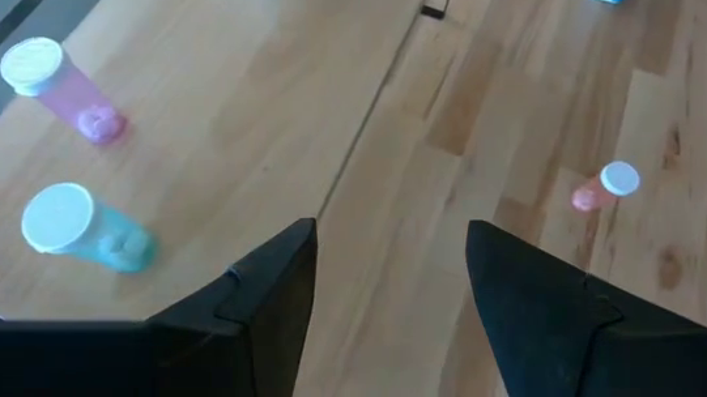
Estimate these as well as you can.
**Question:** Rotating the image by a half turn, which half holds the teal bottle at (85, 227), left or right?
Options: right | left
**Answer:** right

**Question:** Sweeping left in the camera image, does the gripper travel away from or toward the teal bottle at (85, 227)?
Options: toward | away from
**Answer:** toward

